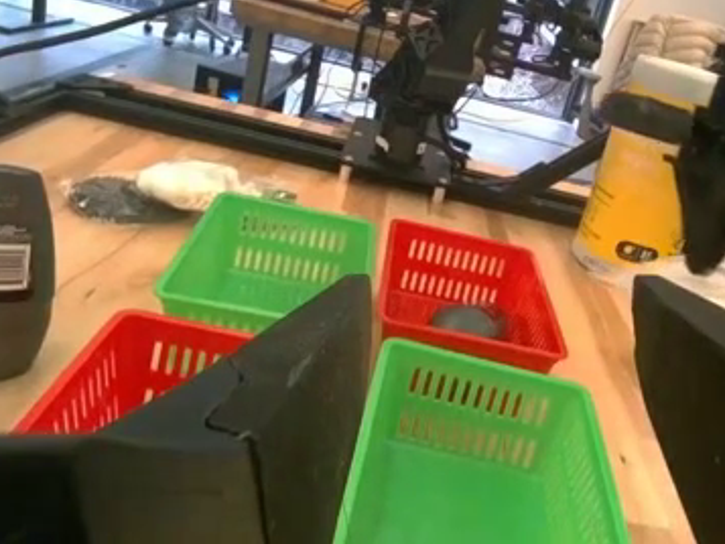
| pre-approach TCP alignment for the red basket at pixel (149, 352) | Left: 15.6 centimetres; down: 12.5 centimetres. |
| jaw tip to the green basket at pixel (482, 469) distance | 27.7 centimetres. |
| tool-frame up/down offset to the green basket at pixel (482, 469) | Down: 20.7 centimetres. |
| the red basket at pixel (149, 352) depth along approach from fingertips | 17.1 centimetres. |
